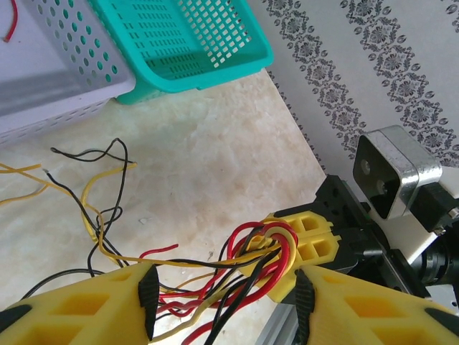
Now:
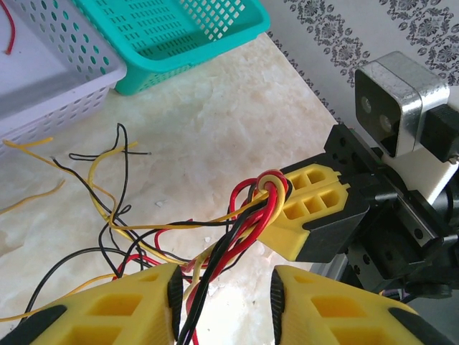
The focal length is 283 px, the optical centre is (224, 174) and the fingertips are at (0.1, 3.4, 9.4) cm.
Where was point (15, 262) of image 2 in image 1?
out of view
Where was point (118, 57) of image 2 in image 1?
[129, 69]
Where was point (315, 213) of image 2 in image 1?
[308, 260]
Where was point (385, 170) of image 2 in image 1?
[372, 227]
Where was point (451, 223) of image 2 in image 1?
[423, 280]
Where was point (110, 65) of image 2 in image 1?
[117, 75]
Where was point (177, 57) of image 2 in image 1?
[187, 79]
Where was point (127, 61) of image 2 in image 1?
[138, 75]
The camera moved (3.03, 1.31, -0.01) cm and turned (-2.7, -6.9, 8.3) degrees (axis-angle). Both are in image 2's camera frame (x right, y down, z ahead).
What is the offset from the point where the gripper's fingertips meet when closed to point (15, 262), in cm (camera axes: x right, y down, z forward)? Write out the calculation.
Same point in image 1: out of view, so can't triangulate
Depth by eye: about 24.2 cm
Right of the camera: about -18.2 cm
Down from the camera: about 7.6 cm
Offset = (right, down, depth) - fingertips = (-18.2, 7.6, 24.2) - (0.1, 3.4, 9.4) = (-18.3, 4.2, 14.8) cm
Between the fingers? no
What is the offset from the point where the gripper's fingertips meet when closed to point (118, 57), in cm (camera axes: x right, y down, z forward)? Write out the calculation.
Same point in image 1: (129, 69)
Lens distortion: small
With the camera's turn undone = (129, 69) rotated by (2.7, 6.9, -8.3) degrees = (150, 70)
Disparity in x = 150 - 118 = 32 px
Pixels from centre = 150 - 224 = -74 px
Depth = (focal length * move right - pixels from centre * move ahead) / disparity = (283 * 3.03 - (-74) * (-0.01)) / 32 = (857.49 - 0.74) / 32 = 856.75 / 32 = 26.8 cm
Right of the camera = (x - centre x) * depth / focal length = (118 - 224) * 26.8 / 283 = -10.0 cm
Down from the camera = (y - centre y) * depth / focal length = (57 - 174) * 26.8 / 283 = -11.1 cm
Offset = (right, down, depth) - fingertips = (-10.0, -11.1, 26.8) - (0.1, 3.4, 9.4) = (-10.1, -14.5, 17.4) cm
Between the fingers? no
